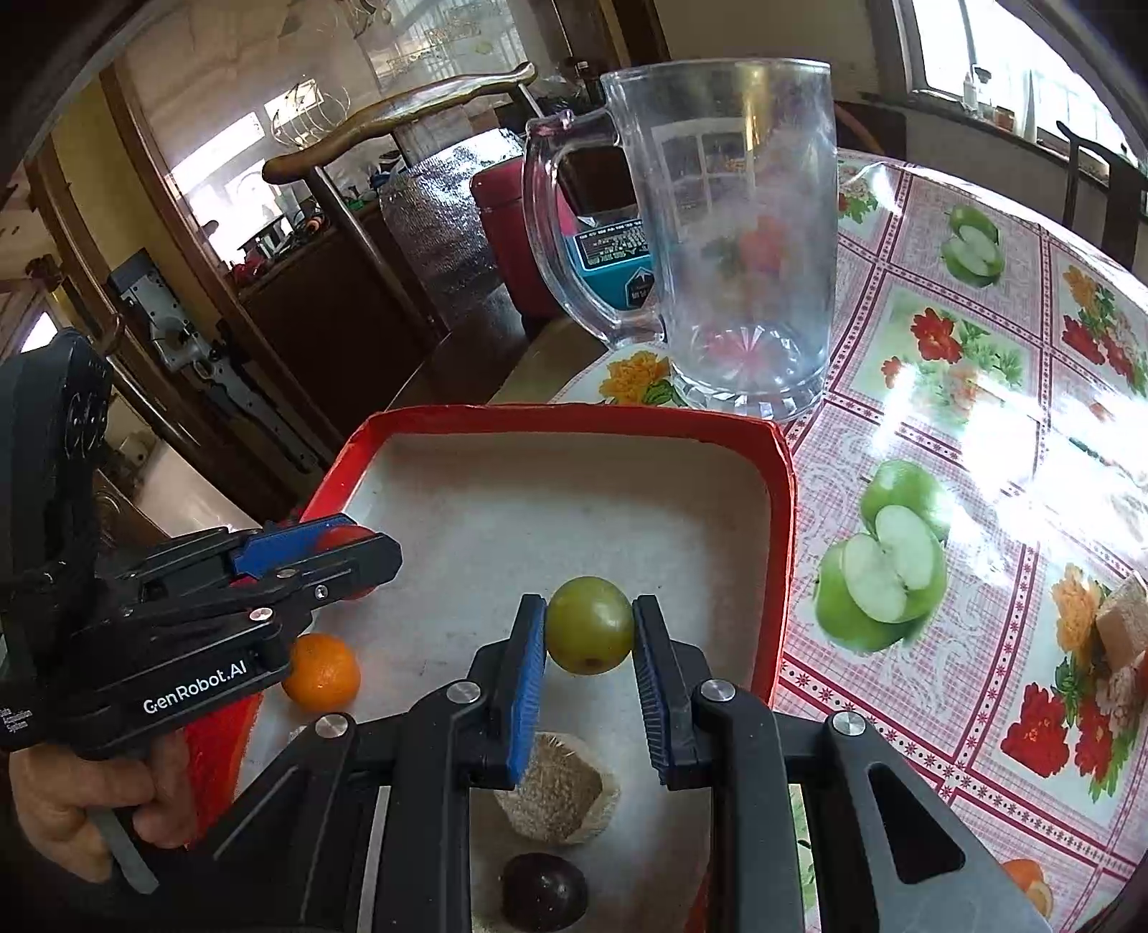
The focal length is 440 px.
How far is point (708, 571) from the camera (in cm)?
14.9
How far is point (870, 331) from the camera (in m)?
0.196
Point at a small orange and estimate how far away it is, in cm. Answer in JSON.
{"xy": [321, 682], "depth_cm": 13.6}
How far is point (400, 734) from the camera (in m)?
0.069
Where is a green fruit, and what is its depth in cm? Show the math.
Pixel: (587, 613)
Edges: (589, 576), (589, 674)
Apparent size = 674 − 576 = 98 px
True size ≈ 2.6 cm
Depth = focal length × true size / apparent size = 440 × 2.6 / 98 = 11.7 cm
